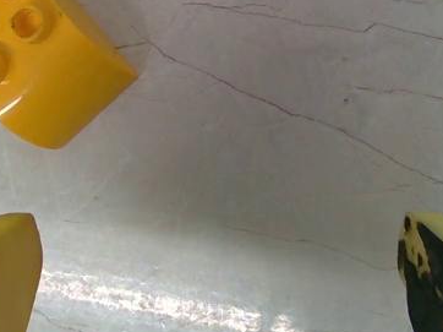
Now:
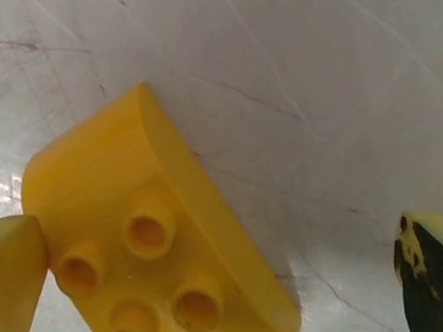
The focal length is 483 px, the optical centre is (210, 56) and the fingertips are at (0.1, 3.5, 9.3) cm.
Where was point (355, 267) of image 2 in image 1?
[173, 28]
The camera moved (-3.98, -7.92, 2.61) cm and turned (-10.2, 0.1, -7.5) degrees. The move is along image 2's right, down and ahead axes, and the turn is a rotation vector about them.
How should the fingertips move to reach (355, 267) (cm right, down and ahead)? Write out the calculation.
Same point in image 1: (173, 28)
Lens distortion: small
Without the rotation = (173, 28) rotated by (10.2, -0.1, 7.5) degrees = (181, -65)
Disparity in y = -65 - 267 = -332 px
Pixels from centre = -65 - 56 = -121 px
Depth = (focal length * move down - pixels from centre * move ahead) / disparity = (483 * (-7.92) - (-121) * 2.61) / (-332) = (-3825.36 - (-315.81)) / (-332) = -3509.55 / (-332) = 10.6 cm
Right of the camera = (x - centre x) * depth / focal length = (355 - 210) * 10.6 / 483 = 3.2 cm
Down from the camera = (y - centre y) * depth / focal length = (267 - 56) * 10.6 / 483 = 4.6 cm
Offset = (right, down, depth) - fingertips = (3.2, 4.6, 10.6) - (0.1, 3.5, 9.3) = (3.1, 1.1, 1.3) cm
Between the fingers? maybe
